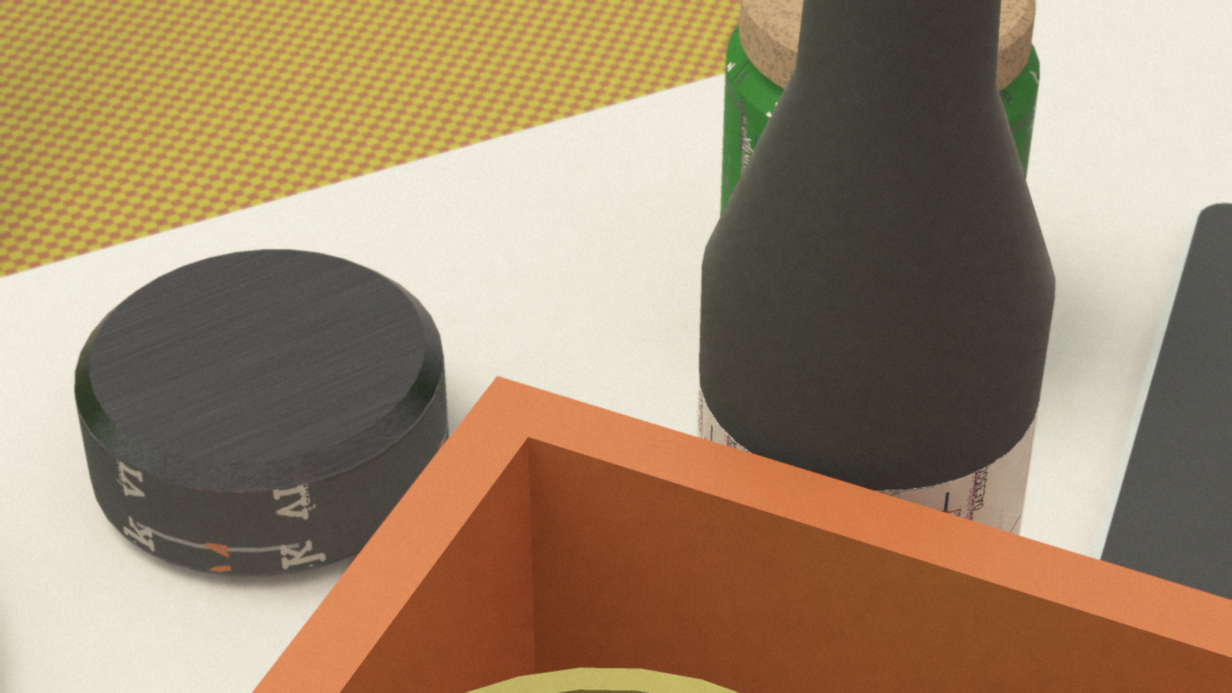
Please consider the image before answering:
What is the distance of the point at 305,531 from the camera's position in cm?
53.4

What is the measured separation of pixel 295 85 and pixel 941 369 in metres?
1.735

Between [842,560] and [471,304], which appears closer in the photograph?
[842,560]

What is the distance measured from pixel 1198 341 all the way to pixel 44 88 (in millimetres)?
1620

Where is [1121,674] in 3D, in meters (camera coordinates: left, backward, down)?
(-0.079, -0.376, 0.052)

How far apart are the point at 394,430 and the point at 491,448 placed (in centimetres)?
13.8

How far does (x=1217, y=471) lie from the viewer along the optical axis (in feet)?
1.840

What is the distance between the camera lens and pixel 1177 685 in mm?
373

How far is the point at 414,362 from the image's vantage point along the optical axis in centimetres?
54.9

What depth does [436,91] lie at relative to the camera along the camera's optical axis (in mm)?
2067

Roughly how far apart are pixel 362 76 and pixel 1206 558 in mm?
1611

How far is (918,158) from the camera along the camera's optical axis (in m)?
0.372

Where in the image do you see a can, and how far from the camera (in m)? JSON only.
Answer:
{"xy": [260, 410], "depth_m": 0.537}

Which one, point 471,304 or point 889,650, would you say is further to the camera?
point 471,304

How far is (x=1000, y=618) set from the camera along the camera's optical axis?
0.380m

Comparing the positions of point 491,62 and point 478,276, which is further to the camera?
point 491,62

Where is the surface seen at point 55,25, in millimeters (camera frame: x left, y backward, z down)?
(502, -2149, -288)

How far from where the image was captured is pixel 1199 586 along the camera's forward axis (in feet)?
1.746
